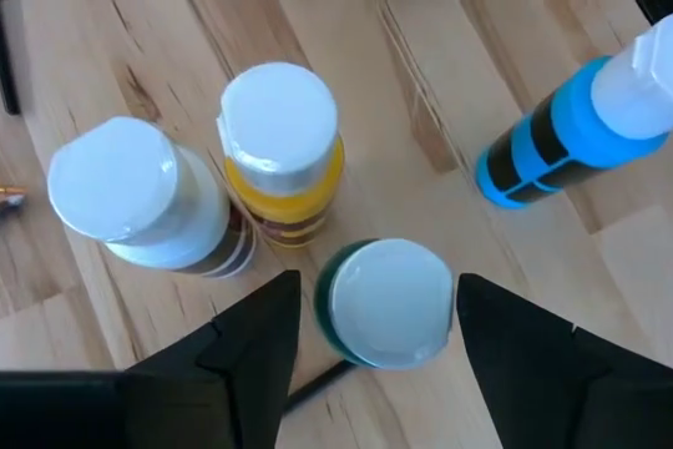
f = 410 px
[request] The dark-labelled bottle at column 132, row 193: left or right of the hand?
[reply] left
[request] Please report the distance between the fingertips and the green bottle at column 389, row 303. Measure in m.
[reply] 0.025 m
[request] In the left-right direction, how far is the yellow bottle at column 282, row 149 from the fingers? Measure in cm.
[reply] left: 2.4 cm
